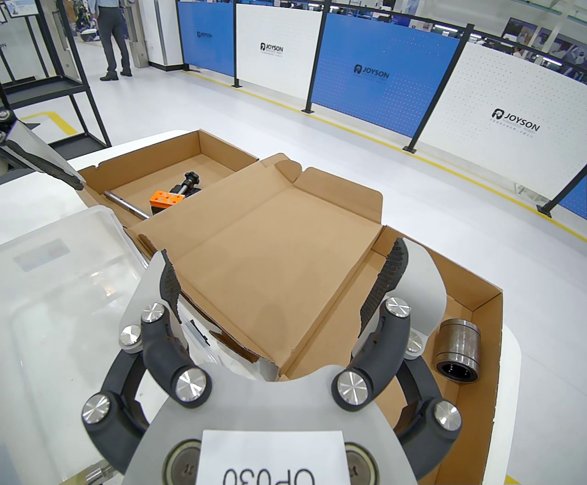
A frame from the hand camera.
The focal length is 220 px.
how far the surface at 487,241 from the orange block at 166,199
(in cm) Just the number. 208.3
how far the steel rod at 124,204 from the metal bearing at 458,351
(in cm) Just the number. 60.7
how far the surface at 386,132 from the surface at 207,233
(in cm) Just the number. 280.9
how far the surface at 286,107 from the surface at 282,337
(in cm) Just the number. 321.8
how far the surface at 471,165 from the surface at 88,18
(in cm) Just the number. 677.2
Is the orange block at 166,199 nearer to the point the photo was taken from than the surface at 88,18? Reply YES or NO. YES.
